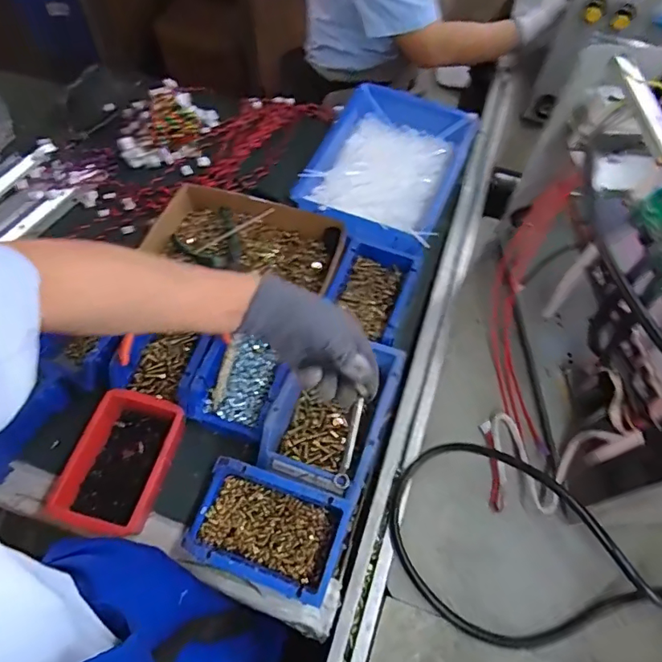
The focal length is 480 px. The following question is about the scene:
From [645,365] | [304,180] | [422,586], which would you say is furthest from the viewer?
[304,180]

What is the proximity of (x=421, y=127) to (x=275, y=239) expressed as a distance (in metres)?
0.320

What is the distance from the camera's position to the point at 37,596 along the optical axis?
0.245 meters

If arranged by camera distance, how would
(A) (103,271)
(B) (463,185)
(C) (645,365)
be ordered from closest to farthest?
(A) (103,271), (C) (645,365), (B) (463,185)

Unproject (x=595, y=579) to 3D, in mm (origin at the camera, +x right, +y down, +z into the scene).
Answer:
(303, 285, 552)

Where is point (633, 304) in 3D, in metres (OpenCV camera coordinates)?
(0.297, -0.026, 0.473)

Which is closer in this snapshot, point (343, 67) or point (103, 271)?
point (103, 271)

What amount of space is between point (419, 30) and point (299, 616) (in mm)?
1000

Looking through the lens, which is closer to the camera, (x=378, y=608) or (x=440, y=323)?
(x=378, y=608)

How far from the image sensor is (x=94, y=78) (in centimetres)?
92.6

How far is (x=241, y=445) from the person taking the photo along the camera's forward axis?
587 mm

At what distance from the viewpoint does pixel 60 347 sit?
635 mm

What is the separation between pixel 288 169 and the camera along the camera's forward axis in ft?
2.715

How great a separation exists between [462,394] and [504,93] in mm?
676

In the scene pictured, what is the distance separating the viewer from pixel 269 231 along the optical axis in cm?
73.9

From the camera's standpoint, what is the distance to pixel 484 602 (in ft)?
1.772

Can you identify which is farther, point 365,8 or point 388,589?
point 365,8

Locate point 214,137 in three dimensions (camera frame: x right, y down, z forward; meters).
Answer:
(-0.205, -0.341, 0.850)

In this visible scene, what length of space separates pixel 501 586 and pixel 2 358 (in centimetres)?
54.4

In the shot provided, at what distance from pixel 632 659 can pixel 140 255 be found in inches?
25.46

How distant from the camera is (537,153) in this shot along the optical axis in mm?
637

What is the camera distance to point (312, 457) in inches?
22.28

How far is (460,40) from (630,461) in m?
0.835
